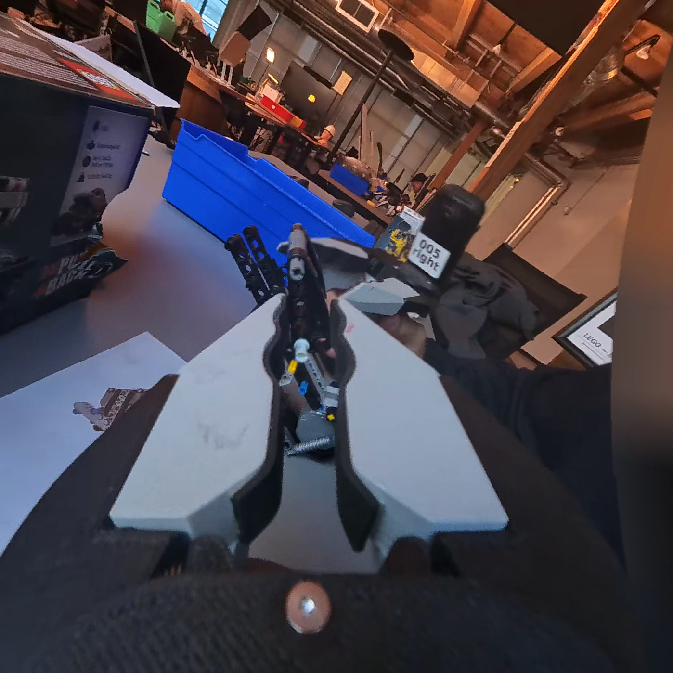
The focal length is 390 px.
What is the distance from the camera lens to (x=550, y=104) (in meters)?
3.354

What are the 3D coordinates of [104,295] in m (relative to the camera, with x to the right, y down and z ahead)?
(-0.182, -0.031, 0.288)

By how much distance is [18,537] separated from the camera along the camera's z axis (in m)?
0.058

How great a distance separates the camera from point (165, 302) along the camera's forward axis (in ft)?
1.090

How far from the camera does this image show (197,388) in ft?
0.289

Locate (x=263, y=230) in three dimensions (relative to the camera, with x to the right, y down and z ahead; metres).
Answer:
(-0.100, -0.137, 0.501)

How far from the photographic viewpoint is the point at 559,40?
3.182 m

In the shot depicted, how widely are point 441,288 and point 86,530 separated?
1.208 feet

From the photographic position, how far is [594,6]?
3.063 m

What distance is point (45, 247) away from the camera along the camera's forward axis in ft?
0.646

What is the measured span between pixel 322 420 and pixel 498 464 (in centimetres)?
19.5

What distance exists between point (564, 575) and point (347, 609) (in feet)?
0.109

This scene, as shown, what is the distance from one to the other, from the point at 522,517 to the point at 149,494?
63 millimetres

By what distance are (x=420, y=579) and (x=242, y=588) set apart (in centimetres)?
2.4

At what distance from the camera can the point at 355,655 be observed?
0.150ft

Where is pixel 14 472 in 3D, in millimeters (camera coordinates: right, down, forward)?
(-141, 59, 159)

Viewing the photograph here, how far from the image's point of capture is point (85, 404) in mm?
206
